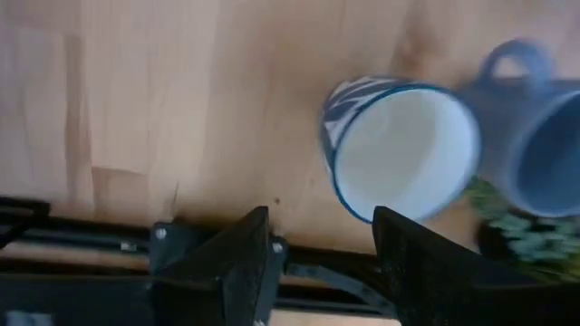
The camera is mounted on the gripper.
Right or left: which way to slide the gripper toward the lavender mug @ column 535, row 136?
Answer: Right.
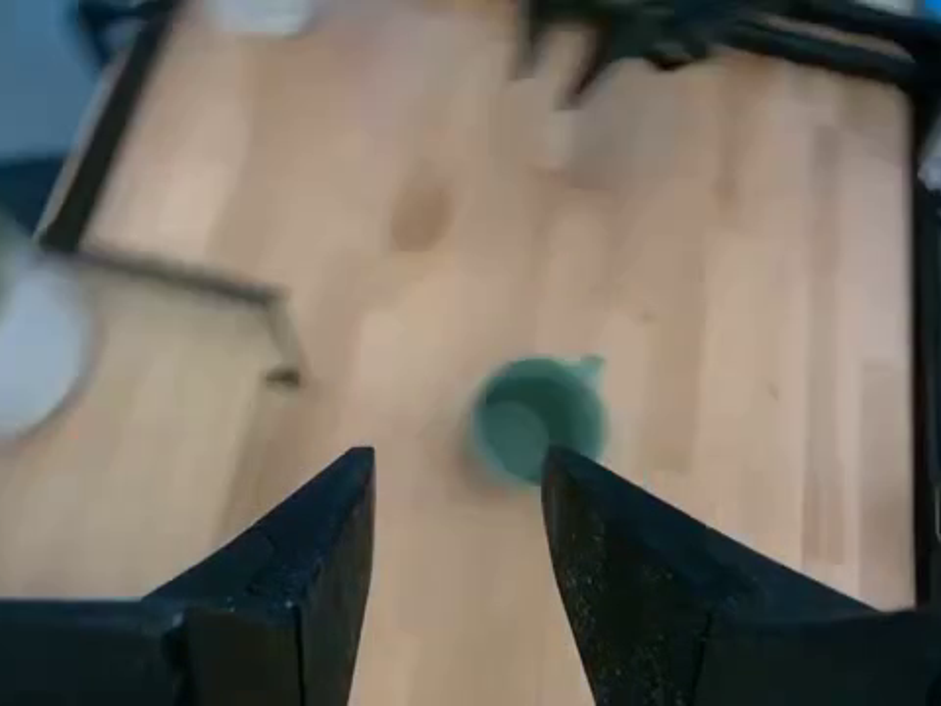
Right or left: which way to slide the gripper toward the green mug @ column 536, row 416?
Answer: Right.
